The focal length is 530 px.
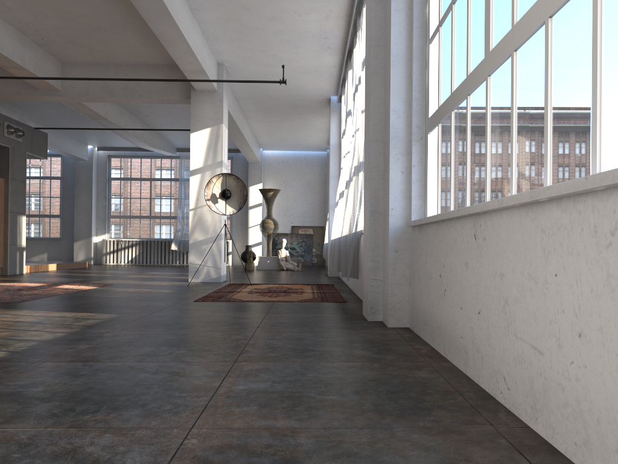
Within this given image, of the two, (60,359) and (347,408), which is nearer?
(347,408)

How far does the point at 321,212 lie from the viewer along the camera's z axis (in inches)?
736

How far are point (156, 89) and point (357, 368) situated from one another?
8.48m

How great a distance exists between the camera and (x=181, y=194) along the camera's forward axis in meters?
18.3

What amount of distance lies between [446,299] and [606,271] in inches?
68.3

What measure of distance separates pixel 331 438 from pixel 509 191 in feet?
4.62

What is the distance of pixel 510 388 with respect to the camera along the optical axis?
217 centimetres

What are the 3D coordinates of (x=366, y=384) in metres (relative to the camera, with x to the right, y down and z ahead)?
(0.16, 0.67, 2.56)

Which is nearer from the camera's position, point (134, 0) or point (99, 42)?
point (134, 0)

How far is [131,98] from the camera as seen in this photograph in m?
9.87

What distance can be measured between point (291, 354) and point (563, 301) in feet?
6.21

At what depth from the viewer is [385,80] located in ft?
15.4

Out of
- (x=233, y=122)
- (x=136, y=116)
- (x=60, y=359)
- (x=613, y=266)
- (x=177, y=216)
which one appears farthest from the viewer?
(x=177, y=216)

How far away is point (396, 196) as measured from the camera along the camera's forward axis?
4.41 metres

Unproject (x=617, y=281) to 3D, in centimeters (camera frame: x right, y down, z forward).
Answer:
(76, 10, 142)

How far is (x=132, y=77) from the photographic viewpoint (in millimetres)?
9816

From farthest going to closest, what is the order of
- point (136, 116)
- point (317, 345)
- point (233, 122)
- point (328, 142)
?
point (328, 142), point (136, 116), point (233, 122), point (317, 345)

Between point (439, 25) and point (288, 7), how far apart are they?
162 inches

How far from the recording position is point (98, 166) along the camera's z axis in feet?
60.4

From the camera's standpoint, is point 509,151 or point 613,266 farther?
point 509,151

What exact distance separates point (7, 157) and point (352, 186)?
861 cm

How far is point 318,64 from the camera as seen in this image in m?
9.70

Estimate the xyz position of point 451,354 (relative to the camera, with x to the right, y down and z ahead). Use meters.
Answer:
(0.69, 0.64, 3.08)
